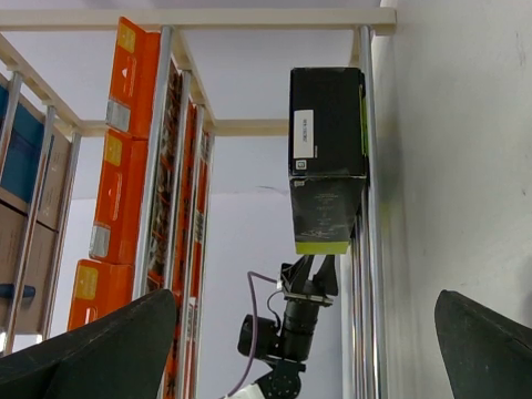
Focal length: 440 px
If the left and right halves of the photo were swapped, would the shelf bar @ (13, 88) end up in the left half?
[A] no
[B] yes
A
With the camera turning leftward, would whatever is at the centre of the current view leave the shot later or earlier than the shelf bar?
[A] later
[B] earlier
B
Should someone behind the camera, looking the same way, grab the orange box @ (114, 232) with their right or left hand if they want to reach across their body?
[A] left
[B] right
B
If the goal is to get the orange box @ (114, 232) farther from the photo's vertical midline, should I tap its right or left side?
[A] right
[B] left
A
